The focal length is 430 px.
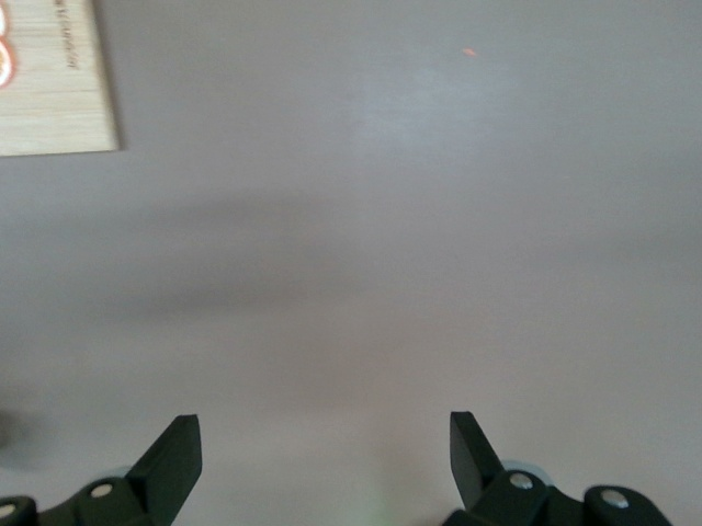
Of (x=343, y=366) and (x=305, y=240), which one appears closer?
(x=305, y=240)

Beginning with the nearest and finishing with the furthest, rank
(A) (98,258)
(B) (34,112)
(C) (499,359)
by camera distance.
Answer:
(B) (34,112) < (A) (98,258) < (C) (499,359)

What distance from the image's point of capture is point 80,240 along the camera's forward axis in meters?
0.51

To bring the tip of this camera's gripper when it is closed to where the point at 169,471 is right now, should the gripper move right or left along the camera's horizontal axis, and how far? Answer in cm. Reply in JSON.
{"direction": "left", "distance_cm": 4.4}

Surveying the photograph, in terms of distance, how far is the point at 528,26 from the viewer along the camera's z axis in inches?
18.84

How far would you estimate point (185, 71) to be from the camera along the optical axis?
471mm

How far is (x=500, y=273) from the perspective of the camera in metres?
0.55

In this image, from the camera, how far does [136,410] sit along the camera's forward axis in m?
0.57

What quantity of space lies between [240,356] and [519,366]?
384 mm

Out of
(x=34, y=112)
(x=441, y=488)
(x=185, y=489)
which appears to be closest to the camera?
(x=185, y=489)

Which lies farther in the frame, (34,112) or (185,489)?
(34,112)

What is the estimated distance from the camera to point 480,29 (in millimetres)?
476

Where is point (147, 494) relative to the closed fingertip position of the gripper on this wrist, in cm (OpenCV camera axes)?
(-4.5, 0.2, -5.0)

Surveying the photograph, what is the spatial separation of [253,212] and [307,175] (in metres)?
0.08

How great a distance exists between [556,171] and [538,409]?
338mm

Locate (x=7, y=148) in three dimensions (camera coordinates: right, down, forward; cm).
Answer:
(-38.5, -12.9, 46.7)

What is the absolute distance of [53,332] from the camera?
540mm

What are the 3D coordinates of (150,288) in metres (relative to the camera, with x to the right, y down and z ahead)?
(-0.255, 0.030, 0.532)

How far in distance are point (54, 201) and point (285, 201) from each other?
0.27 meters

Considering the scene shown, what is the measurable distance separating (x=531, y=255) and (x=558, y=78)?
0.21 m

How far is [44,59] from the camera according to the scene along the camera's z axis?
0.45 m

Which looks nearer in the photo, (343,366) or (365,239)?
(365,239)

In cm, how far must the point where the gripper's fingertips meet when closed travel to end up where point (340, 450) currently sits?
49.4

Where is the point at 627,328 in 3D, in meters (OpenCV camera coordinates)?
(0.382, 0.089, 0.586)

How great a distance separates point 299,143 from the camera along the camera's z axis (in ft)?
1.63

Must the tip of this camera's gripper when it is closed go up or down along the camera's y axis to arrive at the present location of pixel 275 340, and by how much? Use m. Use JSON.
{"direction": "down", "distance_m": 0.040}

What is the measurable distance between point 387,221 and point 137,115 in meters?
0.32
